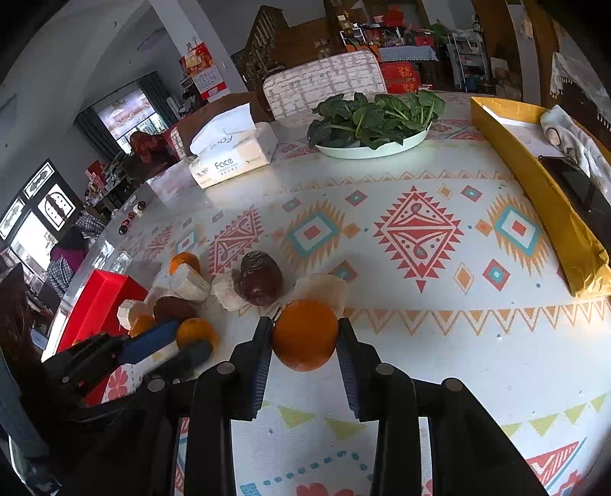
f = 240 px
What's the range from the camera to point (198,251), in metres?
0.265 metres
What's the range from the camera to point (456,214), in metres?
0.161 metres
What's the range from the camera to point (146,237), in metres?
0.384 metres
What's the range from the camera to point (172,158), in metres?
3.040 metres
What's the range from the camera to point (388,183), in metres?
0.214 metres
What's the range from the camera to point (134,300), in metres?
0.210 metres
